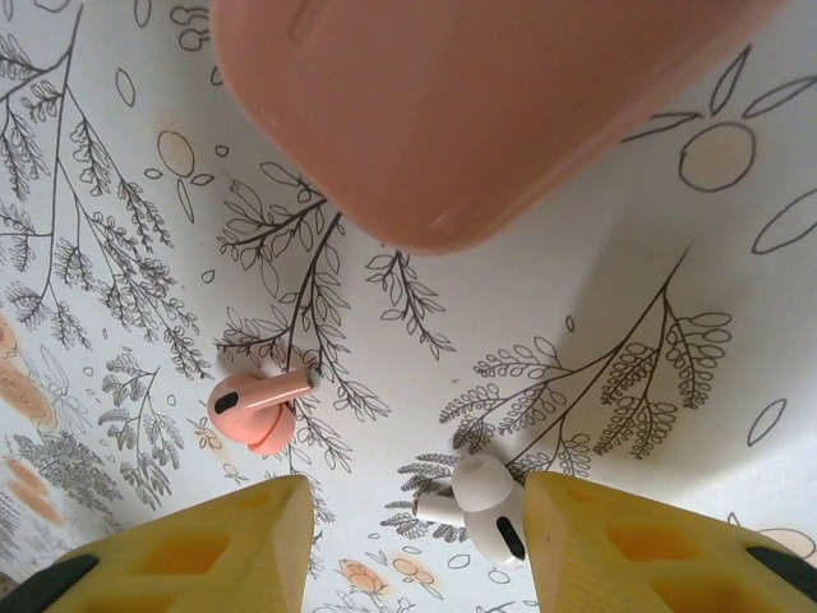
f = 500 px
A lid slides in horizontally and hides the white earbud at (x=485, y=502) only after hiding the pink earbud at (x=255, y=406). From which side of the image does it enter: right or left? Left.
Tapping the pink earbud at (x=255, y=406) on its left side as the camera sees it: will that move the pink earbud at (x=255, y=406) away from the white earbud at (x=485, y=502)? No.
